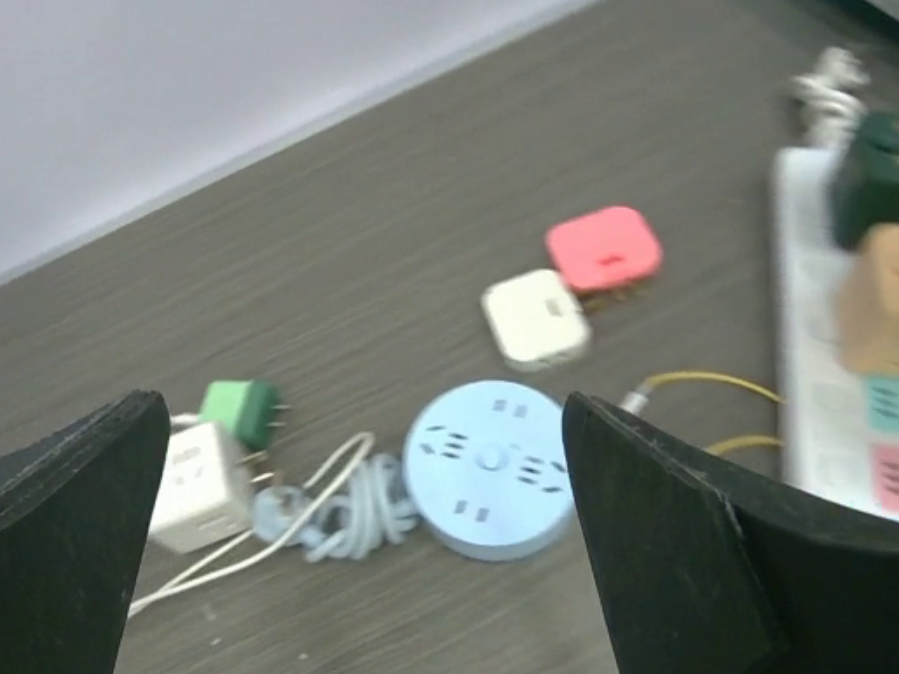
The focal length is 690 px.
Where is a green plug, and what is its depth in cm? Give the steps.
Position in the image: (241, 412)
Edge pixels: (205, 391), (277, 427)
Size in the image = sqrt((277 - 205)^2 + (427 - 391)^2) = 80 px
Actual size: about 5.5 cm
Depth = focal length * actual size / size in the image = 690 * 5.5 / 80 = 47.4 cm
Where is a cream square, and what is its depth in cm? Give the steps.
Position in the image: (536, 316)
Edge pixels: (493, 338), (578, 302)
Size in the image = sqrt((578 - 493)^2 + (338 - 302)^2) = 92 px
Actual size: about 6.0 cm
Depth = focal length * actual size / size in the image = 690 * 6.0 / 92 = 45.0 cm
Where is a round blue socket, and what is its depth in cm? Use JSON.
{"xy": [493, 468], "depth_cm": 38.2}
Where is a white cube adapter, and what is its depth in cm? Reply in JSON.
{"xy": [196, 488], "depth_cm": 39.3}
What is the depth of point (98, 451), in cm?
11.2
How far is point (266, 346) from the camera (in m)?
0.51
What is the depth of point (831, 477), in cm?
33.2
